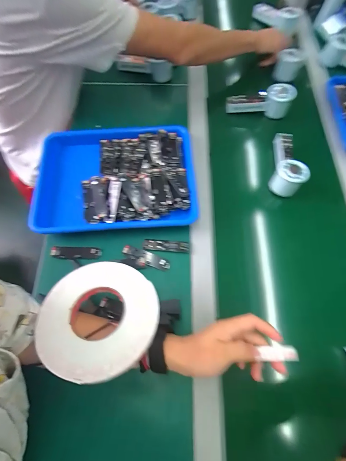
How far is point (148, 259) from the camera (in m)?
0.472
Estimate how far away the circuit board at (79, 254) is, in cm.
48.3
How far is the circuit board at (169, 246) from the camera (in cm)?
48.6
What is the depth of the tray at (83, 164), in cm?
52.8
